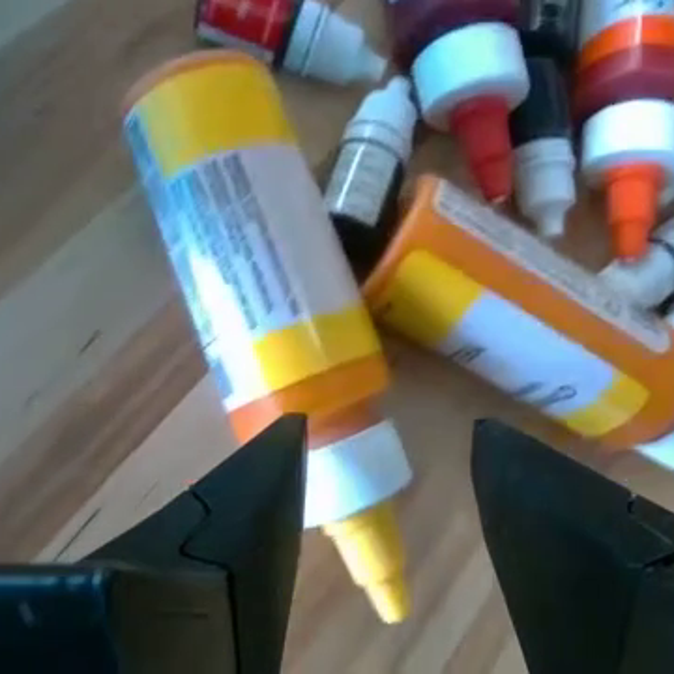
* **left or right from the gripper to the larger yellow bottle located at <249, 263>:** left
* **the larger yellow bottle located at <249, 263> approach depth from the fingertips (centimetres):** 1.7
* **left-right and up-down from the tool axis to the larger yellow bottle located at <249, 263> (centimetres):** 2.9 to the left, 3.0 up
